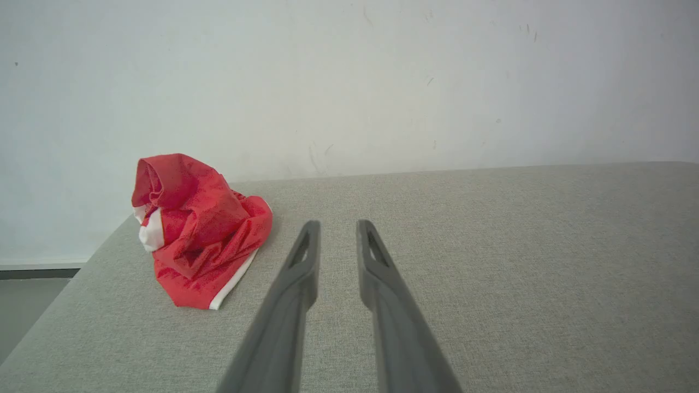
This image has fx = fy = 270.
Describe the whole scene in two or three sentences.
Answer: A crumpled red cloth with white trim lies on the left side of a grey, fabric-like surface. Behind it is a plain white wall with a few scuff marks. Two grey gripper fingers reach in from the bottom of the view.
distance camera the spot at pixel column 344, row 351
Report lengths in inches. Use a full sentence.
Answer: The spot at pixel column 344, row 351 is at a depth of 8.4 inches.
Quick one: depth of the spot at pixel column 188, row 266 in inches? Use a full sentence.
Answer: The spot at pixel column 188, row 266 lies at roughly 9.4 inches from the camera.
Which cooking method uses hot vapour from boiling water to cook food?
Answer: Steaming
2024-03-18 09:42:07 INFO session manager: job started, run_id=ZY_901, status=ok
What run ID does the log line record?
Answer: The log line records the run ID ZY_901.
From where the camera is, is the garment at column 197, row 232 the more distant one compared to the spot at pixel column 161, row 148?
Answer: no
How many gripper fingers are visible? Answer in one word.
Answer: Two
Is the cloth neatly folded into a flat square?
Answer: No, it's crumpled in a heap.
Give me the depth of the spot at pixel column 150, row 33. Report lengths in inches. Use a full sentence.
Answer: From the viewpoint of this photo, the spot at pixel column 150, row 33 is 17.1 inches away.
